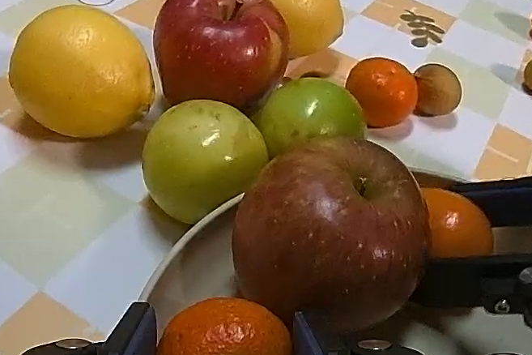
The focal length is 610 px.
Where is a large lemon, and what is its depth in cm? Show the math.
Position in the image: (78, 67)
Opposite edges: (23, 106), (137, 39)
Span in pixels = √((137 − 23)² + (106 − 39)²) = 132 px
Real span ≈ 5.5 cm
Distance from the camera = focal length × real span ÷ span in pixels = 610 × 5.5 ÷ 132 = 25.4 cm
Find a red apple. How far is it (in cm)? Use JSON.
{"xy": [329, 228], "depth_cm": 16.6}
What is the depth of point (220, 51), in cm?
24.1
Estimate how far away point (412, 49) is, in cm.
35.8
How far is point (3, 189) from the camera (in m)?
0.24
